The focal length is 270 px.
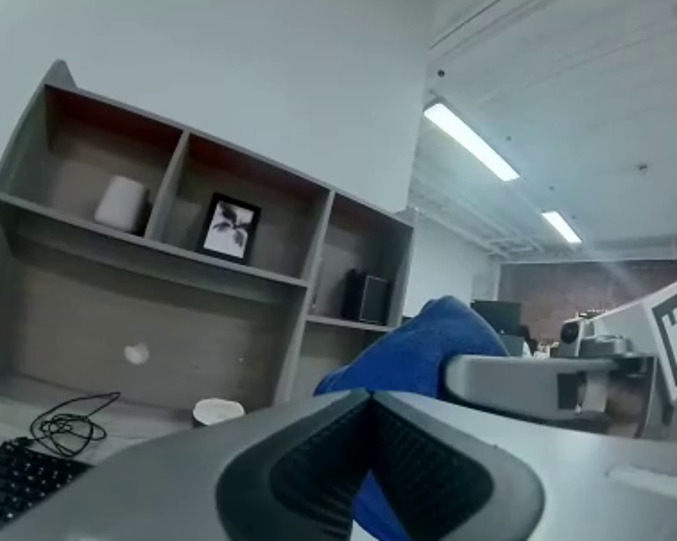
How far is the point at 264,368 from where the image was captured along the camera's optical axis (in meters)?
0.64

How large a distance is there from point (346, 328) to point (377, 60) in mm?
973

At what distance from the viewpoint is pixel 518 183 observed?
9.530ft

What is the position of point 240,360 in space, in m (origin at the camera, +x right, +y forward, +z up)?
(-0.232, 0.612, -0.214)

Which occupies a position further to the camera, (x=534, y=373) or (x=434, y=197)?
(x=434, y=197)

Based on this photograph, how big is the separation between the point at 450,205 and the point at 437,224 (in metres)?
0.62

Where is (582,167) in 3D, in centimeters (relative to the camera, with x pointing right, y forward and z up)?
(267.5, 216.4, 113.5)

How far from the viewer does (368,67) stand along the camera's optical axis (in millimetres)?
829

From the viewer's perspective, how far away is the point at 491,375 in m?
0.13

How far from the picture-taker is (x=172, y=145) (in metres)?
0.49

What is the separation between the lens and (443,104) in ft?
5.28

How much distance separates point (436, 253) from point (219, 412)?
14.798ft

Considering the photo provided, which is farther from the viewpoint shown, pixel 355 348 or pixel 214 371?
pixel 355 348

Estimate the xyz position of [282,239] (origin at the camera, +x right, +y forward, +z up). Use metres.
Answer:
(-0.140, 0.660, 0.077)

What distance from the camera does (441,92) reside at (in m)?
1.98

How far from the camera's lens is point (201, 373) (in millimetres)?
570

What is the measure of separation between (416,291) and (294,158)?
12.698 ft

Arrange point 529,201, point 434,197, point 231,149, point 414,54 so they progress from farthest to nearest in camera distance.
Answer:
point 434,197 → point 529,201 → point 414,54 → point 231,149

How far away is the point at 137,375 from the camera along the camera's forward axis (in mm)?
502

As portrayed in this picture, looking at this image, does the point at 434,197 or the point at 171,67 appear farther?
the point at 434,197

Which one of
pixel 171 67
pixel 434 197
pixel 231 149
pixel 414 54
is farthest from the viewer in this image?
pixel 434 197

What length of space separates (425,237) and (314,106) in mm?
3960

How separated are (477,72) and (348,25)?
151.8 cm
